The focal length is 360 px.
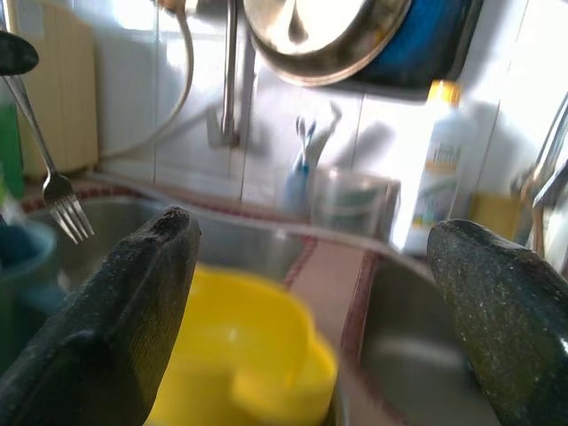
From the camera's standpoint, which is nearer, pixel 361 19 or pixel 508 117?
pixel 361 19

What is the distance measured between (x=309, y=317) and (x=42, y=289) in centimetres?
13.7

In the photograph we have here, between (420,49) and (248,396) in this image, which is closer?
(248,396)

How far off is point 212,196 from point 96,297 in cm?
61.6

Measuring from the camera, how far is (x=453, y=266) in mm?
88

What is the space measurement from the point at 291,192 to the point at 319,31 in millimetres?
234

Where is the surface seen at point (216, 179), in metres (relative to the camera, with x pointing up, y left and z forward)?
(0.055, 0.126, 0.676)

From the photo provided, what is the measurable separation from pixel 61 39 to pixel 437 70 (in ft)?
1.941

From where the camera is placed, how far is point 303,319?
0.207 m

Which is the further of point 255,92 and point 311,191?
point 255,92

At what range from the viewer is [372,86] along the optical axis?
0.533m

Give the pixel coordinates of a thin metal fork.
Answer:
(54, 183)

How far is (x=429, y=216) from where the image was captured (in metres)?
0.489

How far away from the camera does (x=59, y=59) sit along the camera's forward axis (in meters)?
0.587

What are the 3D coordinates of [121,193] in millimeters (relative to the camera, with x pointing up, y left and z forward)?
(28, 290, 635)

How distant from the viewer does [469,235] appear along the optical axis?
85mm

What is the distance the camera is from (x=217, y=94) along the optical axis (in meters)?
0.636

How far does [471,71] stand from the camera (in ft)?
1.685
